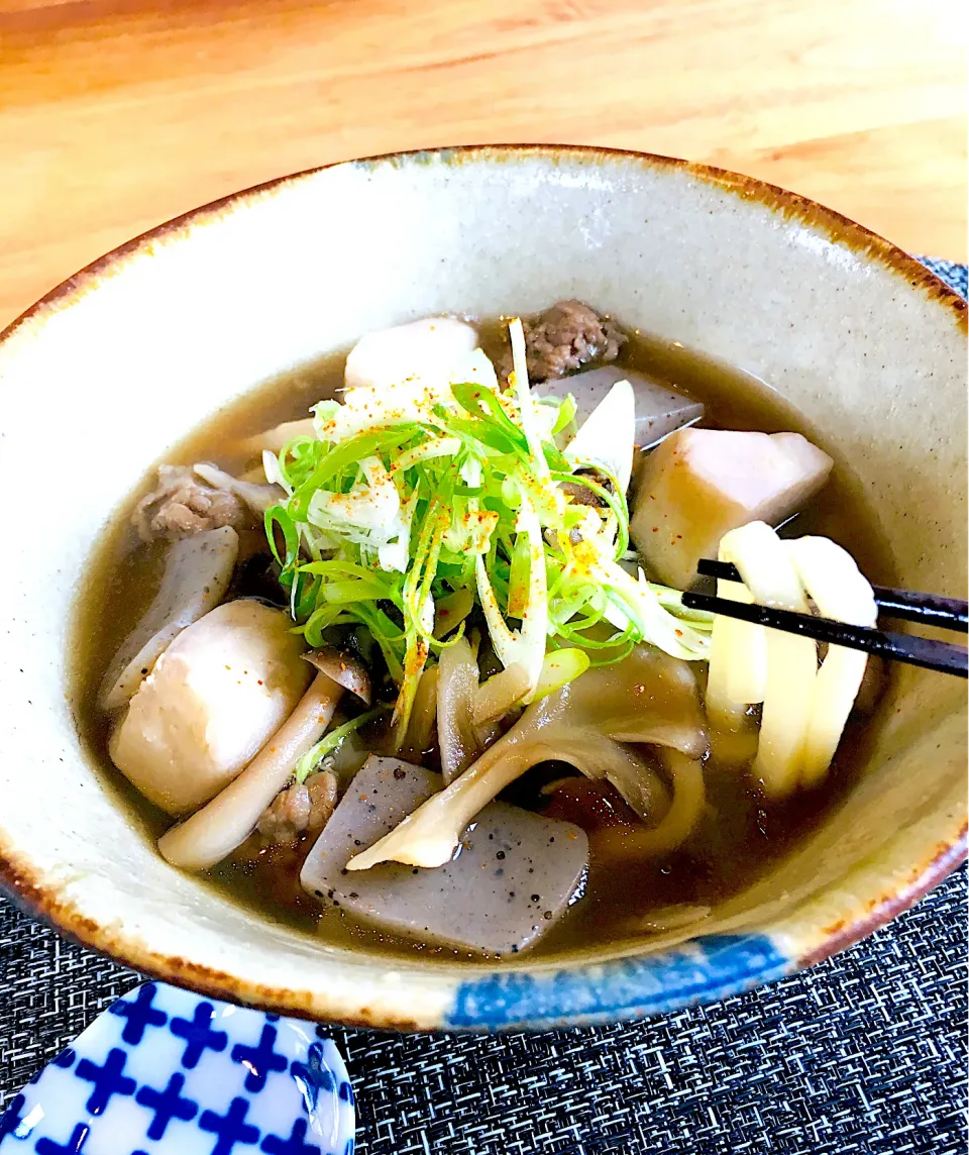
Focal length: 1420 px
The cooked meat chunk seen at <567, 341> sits 29.9 centimetres from the camera.
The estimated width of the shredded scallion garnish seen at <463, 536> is 7.8 centimetres.
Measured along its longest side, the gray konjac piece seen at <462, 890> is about 4.2 centimetres.
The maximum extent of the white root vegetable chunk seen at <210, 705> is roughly 3.8 centimetres.
